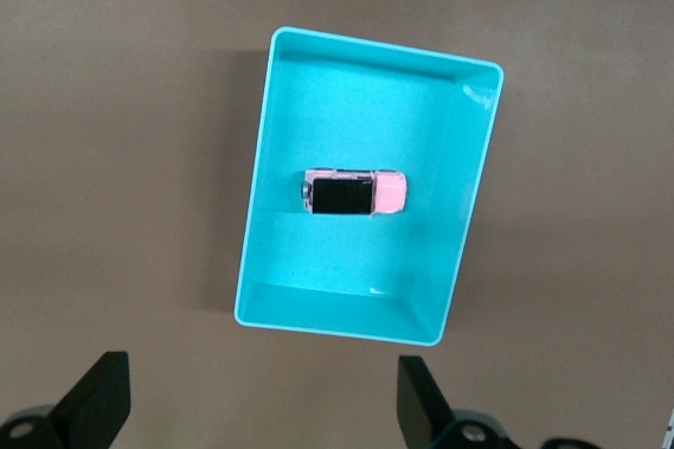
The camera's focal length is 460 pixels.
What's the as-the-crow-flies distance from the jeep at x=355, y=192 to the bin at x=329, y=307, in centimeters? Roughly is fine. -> 15 centimeters
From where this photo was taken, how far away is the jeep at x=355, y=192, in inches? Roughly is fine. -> 21 inches
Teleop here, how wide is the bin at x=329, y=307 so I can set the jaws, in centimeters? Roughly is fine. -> 26 centimeters
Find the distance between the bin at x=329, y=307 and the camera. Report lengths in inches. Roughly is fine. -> 22 inches
